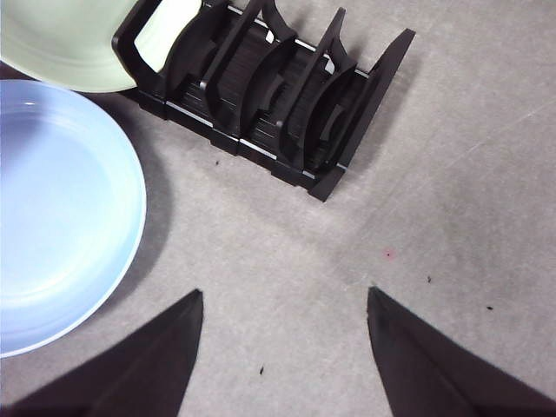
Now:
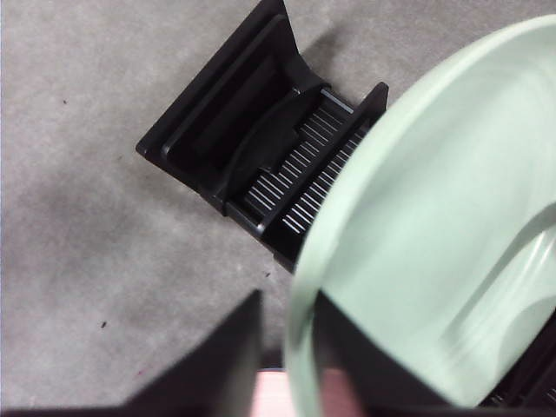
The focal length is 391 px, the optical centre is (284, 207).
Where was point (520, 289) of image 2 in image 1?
[168, 13]
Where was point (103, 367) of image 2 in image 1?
out of view
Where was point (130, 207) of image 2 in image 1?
out of view
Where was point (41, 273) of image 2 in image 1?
out of view
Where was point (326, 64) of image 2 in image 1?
out of view
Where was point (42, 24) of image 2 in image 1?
out of view
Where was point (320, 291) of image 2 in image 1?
on the gripper
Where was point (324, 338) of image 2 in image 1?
on the gripper
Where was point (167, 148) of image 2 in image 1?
out of view
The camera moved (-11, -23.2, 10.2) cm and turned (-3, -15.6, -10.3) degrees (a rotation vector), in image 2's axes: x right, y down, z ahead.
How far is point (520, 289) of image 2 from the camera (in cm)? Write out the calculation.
In image 1: (168, 13)
Lens distortion: small
Without the rotation = (168, 13) rotated by (3, 15.6, 10.3) degrees = (313, -15)
Disparity in y = -15 - 289 = -304 px
Pixels from centre = -15 - 207 = -222 px
Depth = (focal length * move down - pixels from centre * move ahead) / disparity = (391 * (-23.2) - (-222) * 10.2) / (-304) = (-9071.2 - (-2264.4)) / (-304) = -6806.8 / (-304) = 22.4 cm
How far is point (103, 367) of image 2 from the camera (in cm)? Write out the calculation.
In image 1: out of view, so can't triangulate
Depth: about 27.1 cm
